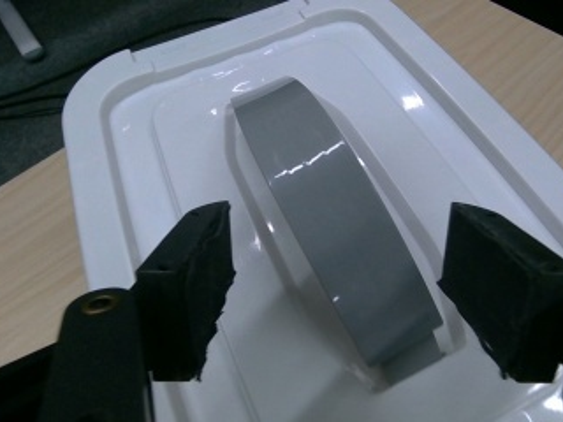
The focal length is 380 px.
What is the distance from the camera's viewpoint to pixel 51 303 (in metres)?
0.275

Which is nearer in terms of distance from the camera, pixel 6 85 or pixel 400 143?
pixel 400 143

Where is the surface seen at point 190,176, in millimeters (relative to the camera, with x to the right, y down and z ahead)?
(-66, -25, 288)

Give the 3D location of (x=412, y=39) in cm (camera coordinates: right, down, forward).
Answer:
(10.9, -14.3, 31.0)

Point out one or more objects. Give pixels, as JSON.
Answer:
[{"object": "flat grey handle", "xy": [331, 218]}]

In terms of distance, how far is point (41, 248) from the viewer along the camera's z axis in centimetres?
29.7

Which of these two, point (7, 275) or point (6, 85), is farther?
point (6, 85)

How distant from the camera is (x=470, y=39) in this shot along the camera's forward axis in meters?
0.364

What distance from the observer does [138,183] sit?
11.38 inches

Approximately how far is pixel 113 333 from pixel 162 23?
5.254 ft

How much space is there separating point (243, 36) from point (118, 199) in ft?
0.572

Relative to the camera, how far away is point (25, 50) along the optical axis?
1.369 metres

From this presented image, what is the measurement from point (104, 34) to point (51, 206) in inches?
53.88

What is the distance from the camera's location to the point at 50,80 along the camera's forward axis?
1337 mm

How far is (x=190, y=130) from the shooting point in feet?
1.002

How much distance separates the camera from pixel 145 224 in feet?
0.897

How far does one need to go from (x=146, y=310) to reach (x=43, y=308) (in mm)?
248

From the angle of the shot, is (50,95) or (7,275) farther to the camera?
(50,95)
